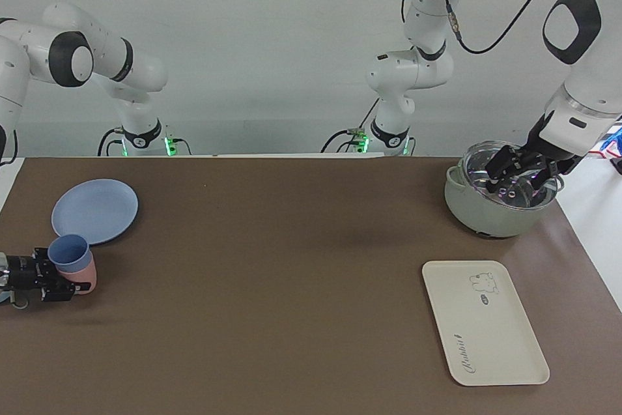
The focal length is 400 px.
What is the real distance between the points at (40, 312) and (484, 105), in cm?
199.2
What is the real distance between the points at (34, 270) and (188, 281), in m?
0.333
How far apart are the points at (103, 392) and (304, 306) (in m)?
0.475
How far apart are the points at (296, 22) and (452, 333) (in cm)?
124.9
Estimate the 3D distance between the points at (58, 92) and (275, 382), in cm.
157.9
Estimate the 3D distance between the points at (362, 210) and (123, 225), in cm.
66.1
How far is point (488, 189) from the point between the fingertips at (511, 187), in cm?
5.6
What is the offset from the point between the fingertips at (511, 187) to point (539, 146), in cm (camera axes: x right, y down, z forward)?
-2.6, -5.0, -11.6
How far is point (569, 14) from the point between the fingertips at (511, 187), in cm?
29.5
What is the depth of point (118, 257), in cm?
102.6
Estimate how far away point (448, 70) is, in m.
1.120
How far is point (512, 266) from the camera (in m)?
1.034
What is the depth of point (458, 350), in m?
0.895
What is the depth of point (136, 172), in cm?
120.6
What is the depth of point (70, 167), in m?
1.209
